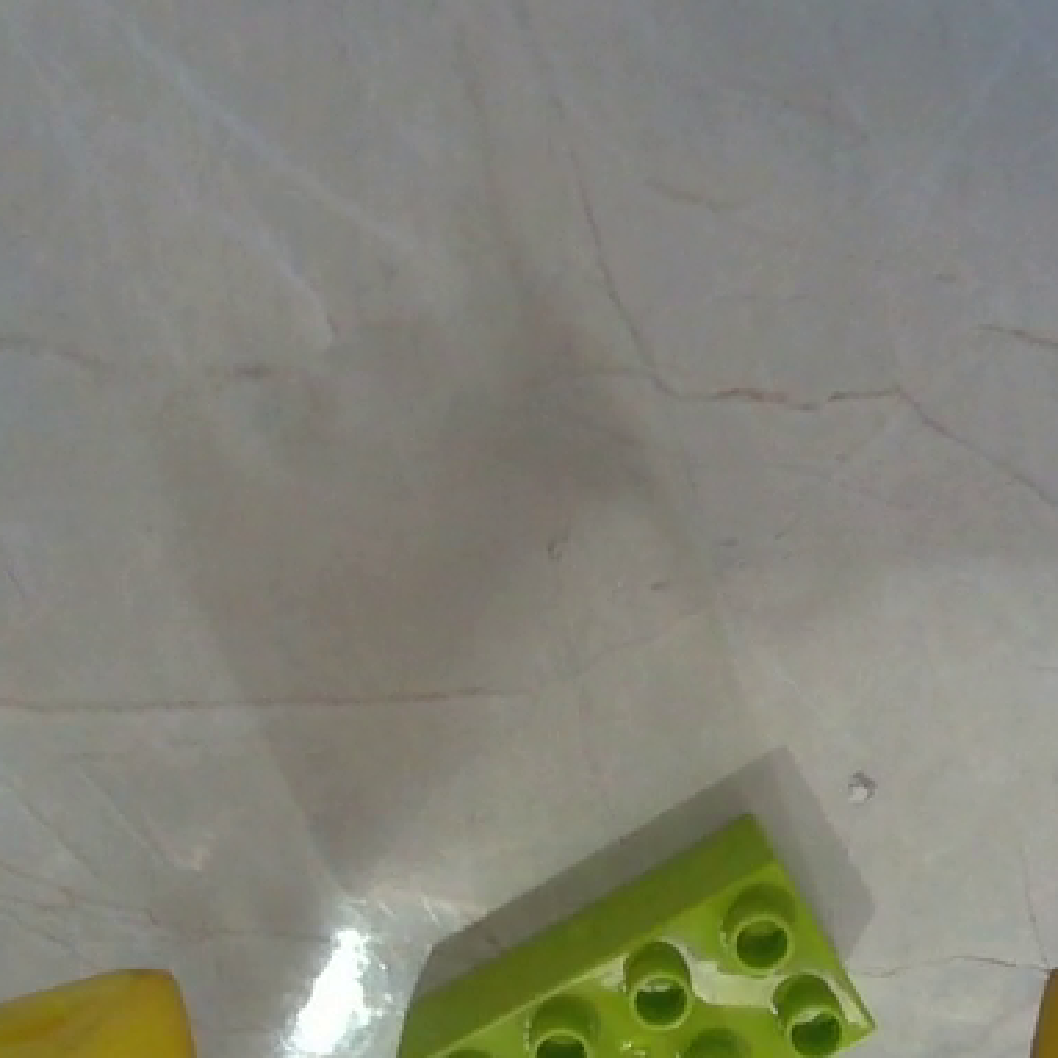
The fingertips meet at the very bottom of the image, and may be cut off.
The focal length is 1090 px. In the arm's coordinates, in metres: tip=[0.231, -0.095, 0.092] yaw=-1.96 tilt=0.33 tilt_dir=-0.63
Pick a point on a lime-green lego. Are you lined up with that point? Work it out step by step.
Lime-green lego: at (677, 1001)
Spot straight below the gripper: (566, 784)
Error right in the image ≈ 0.014 m
Error up in the image ≈ -0.026 m
Image right, in the arm's axes = (cos(yaw), sin(yaw)) = (cos(-1.96), sin(-1.96)) = (-0.379, -0.925)
Image up, in the arm's axes = (-sin(yaw), cos(yaw)) = (0.925, -0.379)
Move = error right * image right + error up * image up = 0.014 * (-0.379, -0.925) + (-0.026) * (0.925, -0.379) = (-0.029, -0.003) m
Target = tip + move = (0.231, -0.095) + (-0.029, -0.003) = (0.202, -0.098) m
Distance to move = sqrt((-0.029)^2 + (-0.003)^2) = 0.029 m
Lined up (within 0.02 m)? 0.029 >= 0.02, so no
